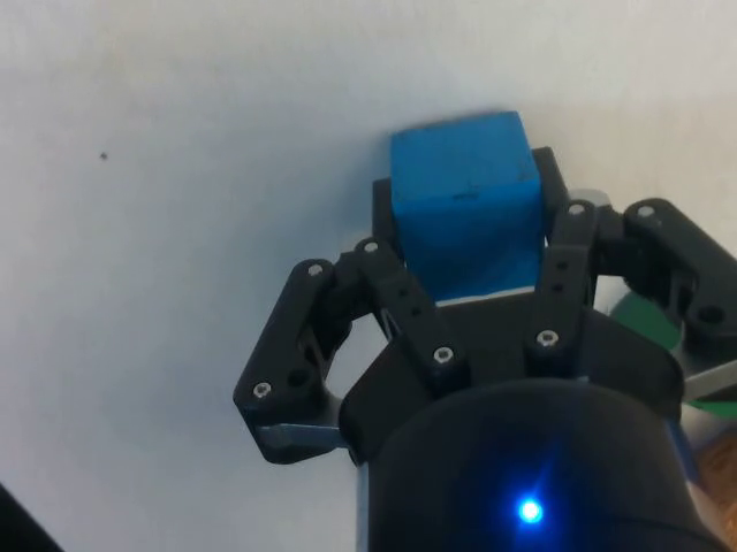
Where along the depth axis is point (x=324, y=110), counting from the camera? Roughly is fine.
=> About 0.27 m from the camera.
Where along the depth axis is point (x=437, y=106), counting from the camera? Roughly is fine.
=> About 0.27 m from the camera.
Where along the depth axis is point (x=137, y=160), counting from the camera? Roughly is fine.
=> About 0.29 m from the camera.
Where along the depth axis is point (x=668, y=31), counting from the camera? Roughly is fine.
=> About 0.25 m from the camera.
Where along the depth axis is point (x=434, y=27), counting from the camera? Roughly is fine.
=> About 0.25 m from the camera.
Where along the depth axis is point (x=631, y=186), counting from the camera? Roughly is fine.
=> About 0.30 m from the camera.
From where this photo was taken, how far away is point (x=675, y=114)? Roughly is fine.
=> It's roughly 0.27 m from the lens.
